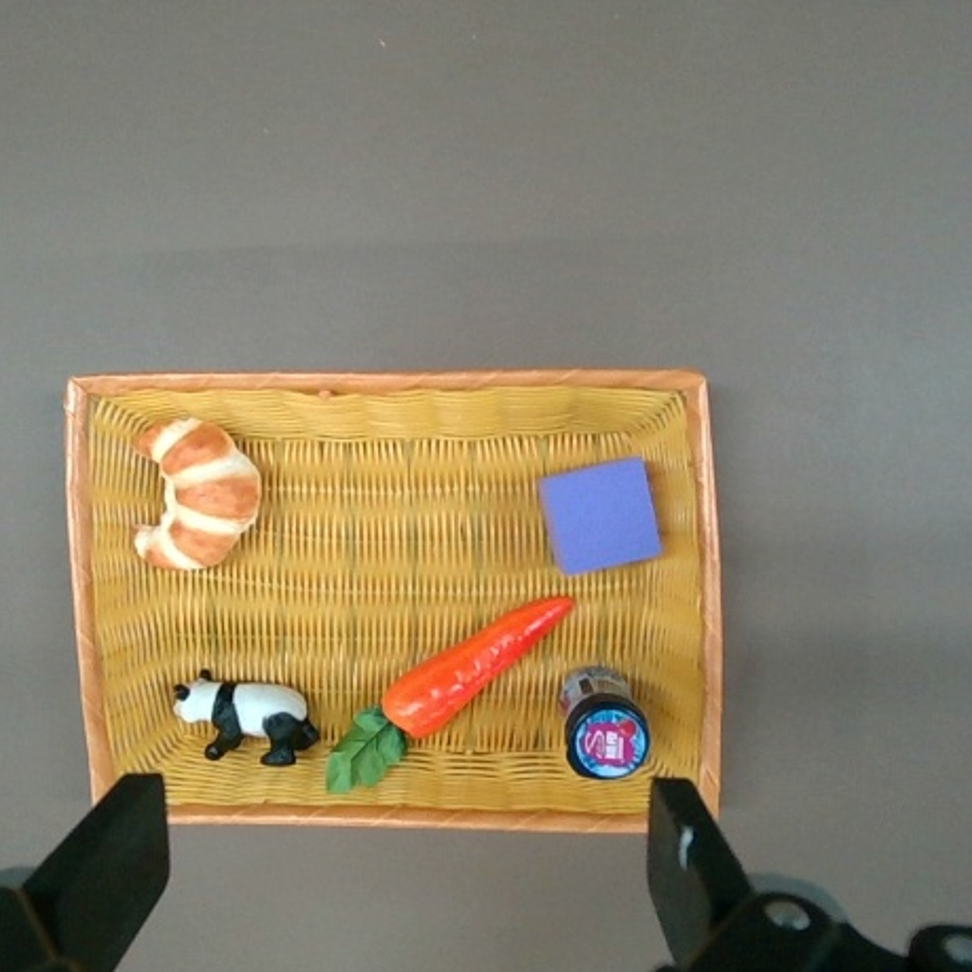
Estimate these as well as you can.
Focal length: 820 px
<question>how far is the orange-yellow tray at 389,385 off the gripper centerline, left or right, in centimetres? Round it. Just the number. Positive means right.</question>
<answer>-3</answer>
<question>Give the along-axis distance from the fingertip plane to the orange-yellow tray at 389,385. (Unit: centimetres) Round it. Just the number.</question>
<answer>34</answer>
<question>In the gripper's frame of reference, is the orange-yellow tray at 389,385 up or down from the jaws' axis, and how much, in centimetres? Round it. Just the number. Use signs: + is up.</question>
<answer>11</answer>
